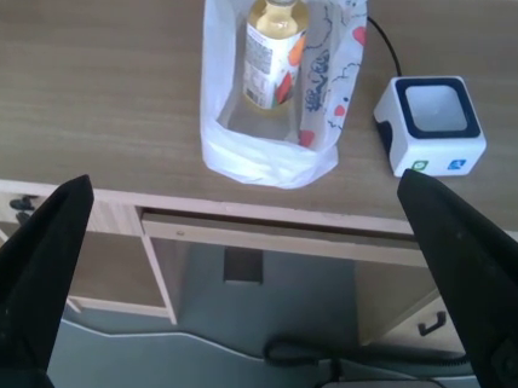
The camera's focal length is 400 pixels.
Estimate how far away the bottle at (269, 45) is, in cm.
44.9
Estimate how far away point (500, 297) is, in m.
0.084
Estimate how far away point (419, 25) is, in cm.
63.2
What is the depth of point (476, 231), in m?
0.096
